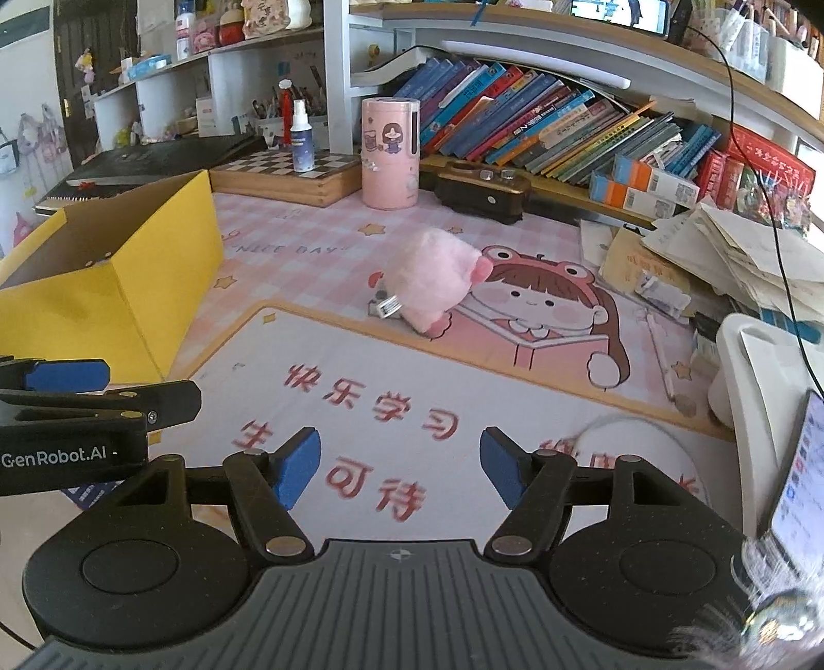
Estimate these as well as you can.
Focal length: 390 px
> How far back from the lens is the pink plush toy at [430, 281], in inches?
The camera is 11.6 inches from the pink plush toy at [430, 281].
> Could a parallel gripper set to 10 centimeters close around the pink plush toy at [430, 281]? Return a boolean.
true
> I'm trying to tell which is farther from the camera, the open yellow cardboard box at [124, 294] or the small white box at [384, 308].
The small white box sits farther back.
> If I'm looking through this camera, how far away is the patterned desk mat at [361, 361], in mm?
310 millimeters, roughly.
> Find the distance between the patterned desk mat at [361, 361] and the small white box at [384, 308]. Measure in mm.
About 47 millimeters.
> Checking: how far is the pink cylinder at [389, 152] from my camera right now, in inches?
It's 19.1 inches away.
